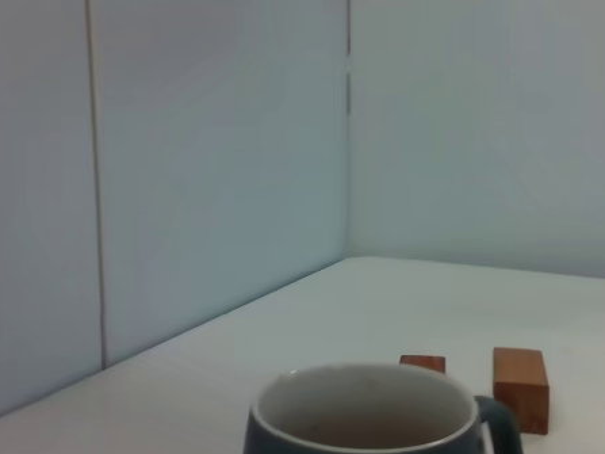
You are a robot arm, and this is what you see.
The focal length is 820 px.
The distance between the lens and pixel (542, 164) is 87.5 cm.
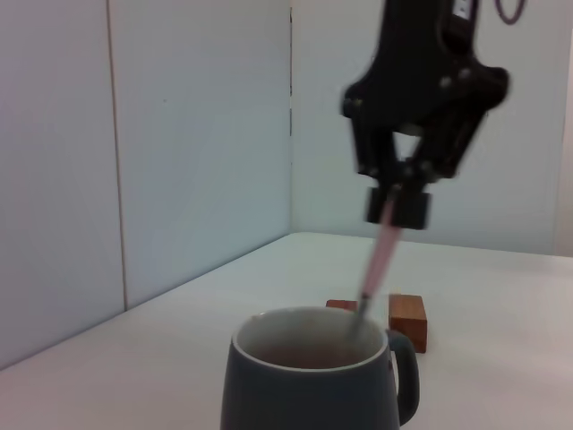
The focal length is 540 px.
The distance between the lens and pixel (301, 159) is 94.8 cm.
